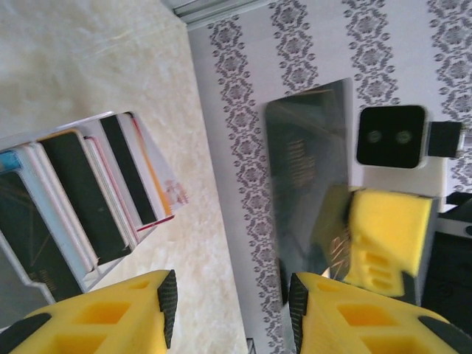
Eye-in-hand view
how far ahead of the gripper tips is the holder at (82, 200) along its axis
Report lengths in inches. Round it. 3
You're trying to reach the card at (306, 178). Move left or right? right
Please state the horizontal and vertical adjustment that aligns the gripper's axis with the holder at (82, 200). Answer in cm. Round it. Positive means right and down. (-10, 2)
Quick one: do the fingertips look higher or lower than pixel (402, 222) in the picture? lower
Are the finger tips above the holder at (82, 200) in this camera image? no
